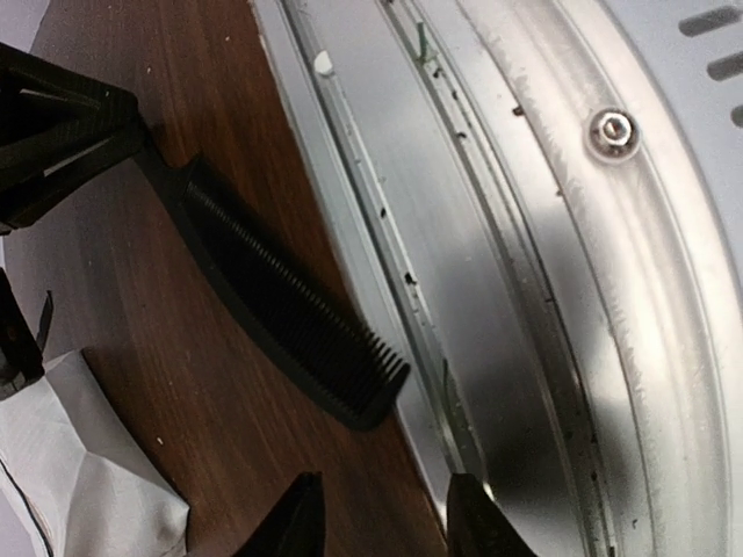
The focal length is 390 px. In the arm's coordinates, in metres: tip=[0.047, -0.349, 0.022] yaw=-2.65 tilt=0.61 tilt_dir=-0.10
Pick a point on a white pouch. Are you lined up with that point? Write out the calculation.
White pouch: at (86, 493)
Spot straight below the gripper: (408, 470)
Offset right in the picture: about -0.148 m
Offset up in the picture: about -0.054 m
Picture right, in the arm's axes = (cos(yaw), sin(yaw)) = (cos(-2.65), sin(-2.65)) = (-0.882, -0.472)
Picture up, in the arm's axes = (-sin(yaw), cos(yaw)) = (0.472, -0.882)
Move = offset right * picture right + offset up * picture up = -0.148 * (-0.882, -0.472) + (-0.054) * (0.472, -0.882) = (0.105, 0.117) m
New position = tip + move = (0.047, -0.349) + (0.105, 0.117) = (0.152, -0.232) m
Distance to move = sqrt(0.105^2 + 0.117^2) = 0.157 m
Lined up (within 0.02 m)? 0.157 >= 0.02, so no
